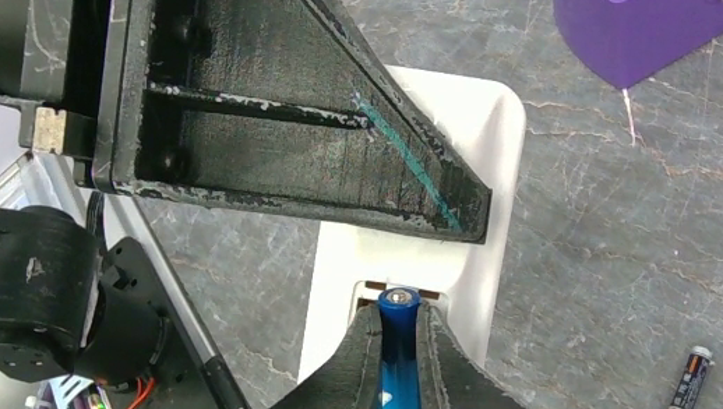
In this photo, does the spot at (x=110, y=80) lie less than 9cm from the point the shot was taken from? nope
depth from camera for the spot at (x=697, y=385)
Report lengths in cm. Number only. 27.6
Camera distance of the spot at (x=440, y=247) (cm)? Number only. 14.9
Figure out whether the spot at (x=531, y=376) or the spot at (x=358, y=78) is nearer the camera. spot at (x=358, y=78)
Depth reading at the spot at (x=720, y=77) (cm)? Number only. 35.8
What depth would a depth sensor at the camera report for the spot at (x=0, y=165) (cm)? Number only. 64.8
